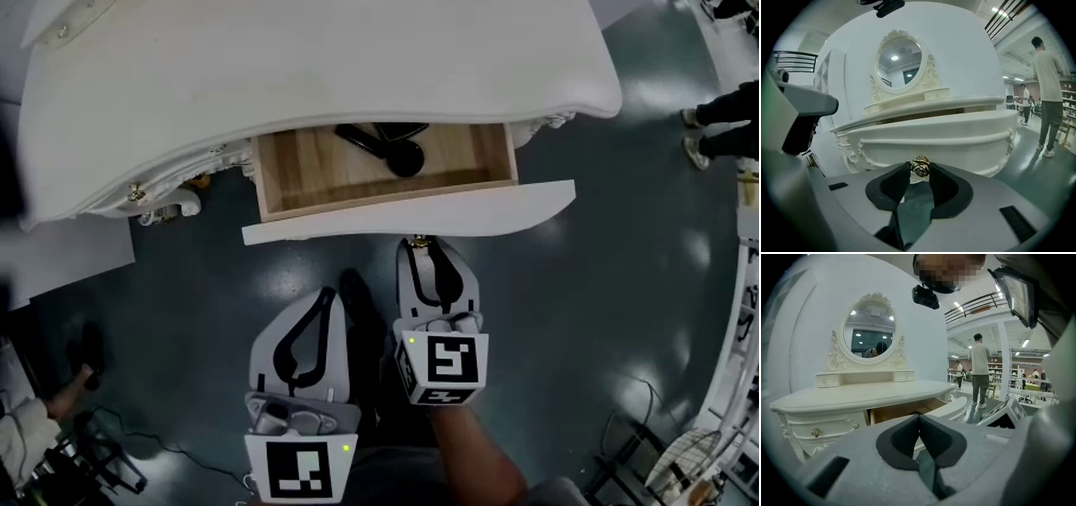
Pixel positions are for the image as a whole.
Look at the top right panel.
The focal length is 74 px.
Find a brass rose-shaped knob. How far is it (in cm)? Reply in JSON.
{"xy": [920, 166], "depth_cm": 9.7}
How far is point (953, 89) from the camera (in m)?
0.540
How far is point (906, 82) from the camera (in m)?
0.604
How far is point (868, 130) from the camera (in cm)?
12.2
